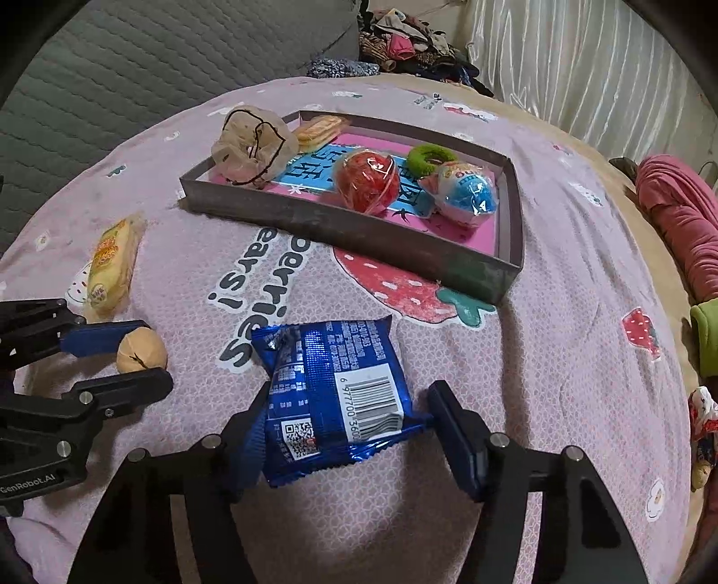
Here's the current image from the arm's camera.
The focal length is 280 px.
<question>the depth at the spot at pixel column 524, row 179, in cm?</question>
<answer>28.6 centimeters</answer>
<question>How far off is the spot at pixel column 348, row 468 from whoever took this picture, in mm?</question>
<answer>100 millimeters</answer>
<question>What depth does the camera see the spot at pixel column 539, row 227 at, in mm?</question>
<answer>227 millimeters</answer>
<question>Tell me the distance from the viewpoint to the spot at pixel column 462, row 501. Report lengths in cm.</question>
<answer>9.1 centimeters</answer>
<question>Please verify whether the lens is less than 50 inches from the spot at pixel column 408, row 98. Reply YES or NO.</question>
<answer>YES</answer>
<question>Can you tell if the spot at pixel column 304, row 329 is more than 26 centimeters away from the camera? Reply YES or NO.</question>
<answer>NO</answer>
